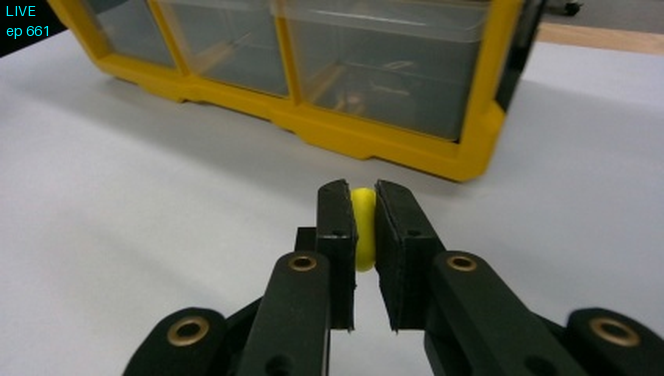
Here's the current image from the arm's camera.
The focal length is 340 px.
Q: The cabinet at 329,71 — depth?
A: 21.7 cm
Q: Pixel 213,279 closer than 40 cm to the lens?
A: yes
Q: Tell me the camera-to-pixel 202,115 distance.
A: 29.9 cm
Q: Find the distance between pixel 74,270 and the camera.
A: 20.0 cm
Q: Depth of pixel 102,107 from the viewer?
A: 32.7 cm
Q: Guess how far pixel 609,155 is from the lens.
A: 21.8 cm
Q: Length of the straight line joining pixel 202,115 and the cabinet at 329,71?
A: 13.9 cm
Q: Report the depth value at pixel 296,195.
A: 22.2 cm
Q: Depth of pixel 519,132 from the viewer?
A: 24.2 cm
